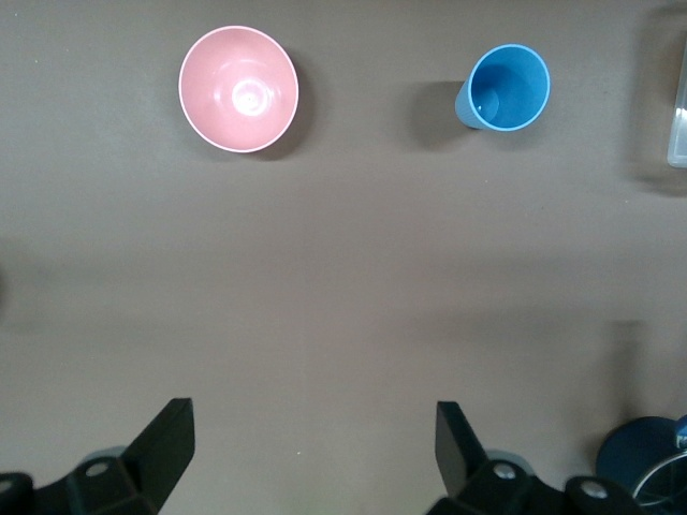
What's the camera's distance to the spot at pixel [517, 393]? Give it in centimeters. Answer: The depth is 60.1 cm.
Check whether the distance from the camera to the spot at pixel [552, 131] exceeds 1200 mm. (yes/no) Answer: No.
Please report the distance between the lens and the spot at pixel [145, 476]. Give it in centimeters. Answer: 11.5 cm from the camera.
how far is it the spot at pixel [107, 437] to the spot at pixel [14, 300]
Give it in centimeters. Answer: 23.9 cm or so.
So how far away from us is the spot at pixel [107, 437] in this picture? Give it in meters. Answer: Approximately 0.619 m.
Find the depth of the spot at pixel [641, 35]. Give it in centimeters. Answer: Close to 50.4 cm.
